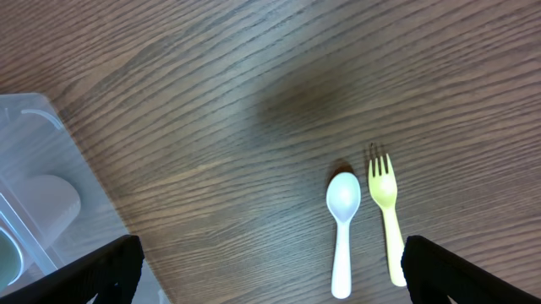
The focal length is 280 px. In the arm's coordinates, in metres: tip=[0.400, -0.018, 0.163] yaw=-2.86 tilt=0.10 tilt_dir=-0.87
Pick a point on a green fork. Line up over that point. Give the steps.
Green fork: at (382, 181)
Where the gripper would land: (276, 127)
Offset right in the image: about 0.101 m
Offset up in the image: about -0.048 m
Image right, in the arm's axes = (cos(yaw), sin(yaw)) = (cos(-2.86), sin(-2.86)) = (-0.961, -0.278)
Image up, in the arm's axes = (-sin(yaw), cos(yaw)) = (0.278, -0.961)
Move = offset right * image right + offset up * image up = 0.101 * (-0.961, -0.278) + (-0.048) * (0.278, -0.961) = (-0.110, 0.018) m
New position = tip + move = (0.400, -0.018) + (-0.110, 0.018) = (0.290, 0.000) m
Distance to move = sqrt((-0.110)^2 + 0.018^2) = 0.111 m
Lined up before the move (within 0.02 m)? 0.111 >= 0.02, so no
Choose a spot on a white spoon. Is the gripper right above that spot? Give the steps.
White spoon: at (344, 187)
Where the gripper would land: (276, 127)
Offset right in the image: about 0.066 m
Offset up in the image: about -0.053 m
Image right, in the arm's axes = (cos(yaw), sin(yaw)) = (cos(-2.86), sin(-2.86)) = (-0.961, -0.278)
Image up, in the arm's axes = (-sin(yaw), cos(yaw)) = (0.278, -0.961)
Move = offset right * image right + offset up * image up = 0.066 * (-0.961, -0.278) + (-0.053) * (0.278, -0.961) = (-0.078, 0.033) m
New position = tip + move = (0.400, -0.018) + (-0.078, 0.033) = (0.322, 0.015) m
Distance to move = sqrt((-0.078)^2 + 0.033^2) = 0.085 m
Lined up (within 0.02 m)? 0.085 >= 0.02, so no
